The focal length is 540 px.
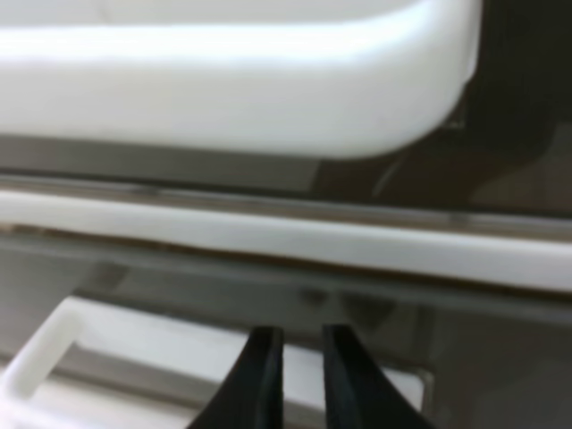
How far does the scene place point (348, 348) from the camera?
10.3 cm

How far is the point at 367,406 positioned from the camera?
3.29 inches

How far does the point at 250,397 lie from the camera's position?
0.09 meters

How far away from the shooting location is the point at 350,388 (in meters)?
0.09

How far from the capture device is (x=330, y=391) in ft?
0.33

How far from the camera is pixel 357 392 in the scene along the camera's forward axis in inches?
3.43

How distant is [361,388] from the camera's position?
0.290 ft

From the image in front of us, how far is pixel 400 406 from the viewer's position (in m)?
0.08

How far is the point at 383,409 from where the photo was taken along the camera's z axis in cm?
8.2
